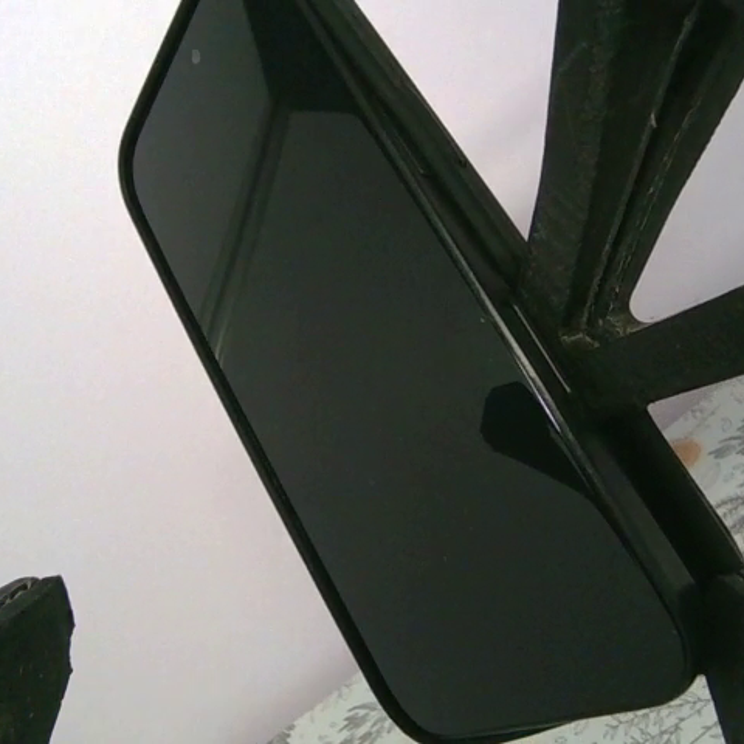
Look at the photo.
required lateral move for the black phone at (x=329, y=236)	left
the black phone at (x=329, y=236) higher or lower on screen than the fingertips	higher
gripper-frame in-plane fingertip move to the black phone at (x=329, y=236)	left: 1.0 cm, then up: 4.2 cm
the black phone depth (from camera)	12.0 cm
